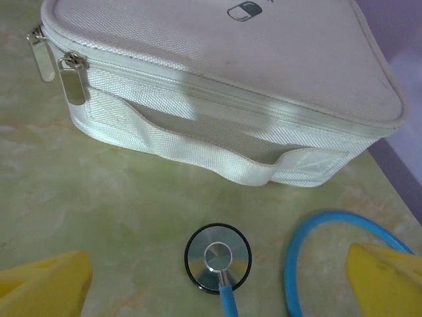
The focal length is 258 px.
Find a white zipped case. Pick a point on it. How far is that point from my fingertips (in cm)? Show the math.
Where the fingertips would meet: at (217, 259), depth ≈ 9.3 cm
White zipped case: at (224, 59), depth ≈ 15.9 cm
Ahead = object depth - fingertip depth = 15.9 - 9.3 = 6.6 cm
Right of the fingertips ≈ 0.5 cm
Down from the fingertips ≈ -9.8 cm
Straight-line distance = √(ahead² + right² + down²) = √(6.6² + 0.5² + (-9.8)²) = 11.8 cm
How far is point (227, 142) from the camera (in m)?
0.182
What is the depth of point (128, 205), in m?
0.190
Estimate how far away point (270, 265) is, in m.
0.192
